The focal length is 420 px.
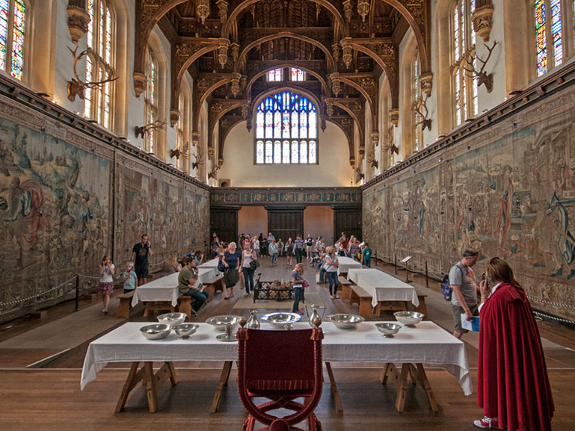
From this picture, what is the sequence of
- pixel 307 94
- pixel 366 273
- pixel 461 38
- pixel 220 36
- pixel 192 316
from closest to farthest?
pixel 192 316, pixel 366 273, pixel 461 38, pixel 220 36, pixel 307 94

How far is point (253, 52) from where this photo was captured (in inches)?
1049

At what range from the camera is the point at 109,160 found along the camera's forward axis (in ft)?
42.6

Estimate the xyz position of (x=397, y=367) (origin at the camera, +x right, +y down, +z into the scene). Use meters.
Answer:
(1.41, 1.95, 5.48)

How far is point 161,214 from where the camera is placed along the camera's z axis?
714 inches

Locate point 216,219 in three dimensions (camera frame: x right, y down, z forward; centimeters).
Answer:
(-505, 24, 2968)

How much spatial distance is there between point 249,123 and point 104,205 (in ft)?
62.3

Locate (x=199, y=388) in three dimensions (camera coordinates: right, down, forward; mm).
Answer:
(-985, 1920, 4732)

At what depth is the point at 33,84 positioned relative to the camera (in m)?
9.39

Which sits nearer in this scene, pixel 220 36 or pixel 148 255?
pixel 148 255

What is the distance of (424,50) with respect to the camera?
14.9 m

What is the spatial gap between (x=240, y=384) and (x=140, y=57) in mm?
14517

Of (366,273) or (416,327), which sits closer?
(416,327)

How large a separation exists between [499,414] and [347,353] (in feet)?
4.23

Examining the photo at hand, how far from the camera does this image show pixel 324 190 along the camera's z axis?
2995 centimetres

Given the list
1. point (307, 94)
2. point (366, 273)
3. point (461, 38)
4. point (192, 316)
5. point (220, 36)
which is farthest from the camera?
point (307, 94)

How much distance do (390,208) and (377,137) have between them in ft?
17.7

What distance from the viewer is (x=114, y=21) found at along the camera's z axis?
14.0 metres

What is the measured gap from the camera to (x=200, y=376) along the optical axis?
5127 mm

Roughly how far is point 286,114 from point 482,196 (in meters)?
22.8

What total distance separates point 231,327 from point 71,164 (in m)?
8.51

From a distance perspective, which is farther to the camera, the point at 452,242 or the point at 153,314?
the point at 452,242

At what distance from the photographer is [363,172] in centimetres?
2934
